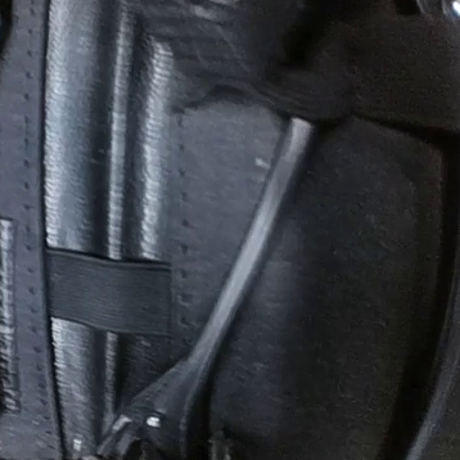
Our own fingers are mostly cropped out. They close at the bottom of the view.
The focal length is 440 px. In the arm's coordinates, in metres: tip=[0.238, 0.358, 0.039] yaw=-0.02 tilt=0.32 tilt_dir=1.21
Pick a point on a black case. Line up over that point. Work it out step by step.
Black case: at (122, 163)
Spot straight below the gripper: (185, 458)
Error right in the image ≈ -0.011 m
Error up in the image ≈ 0.068 m
Image right, in the arm's axes = (cos(yaw), sin(yaw)) = (cos(-0.02), sin(-0.02)) = (1.000, -0.020)
Image up, in the arm's axes = (-sin(yaw), cos(yaw)) = (0.020, 1.000)
Move = error right * image right + error up * image up = -0.011 * (1.000, -0.020) + 0.068 * (0.020, 1.000) = (-0.010, 0.068) m
New position = tip + move = (0.238, 0.358) + (-0.010, 0.068) = (0.228, 0.426) m
Length of the move = sqrt((-0.010)^2 + 0.068^2) = 0.069 m
Lined up to begin with (within 0.02 m)? 0.069 >= 0.02, so no
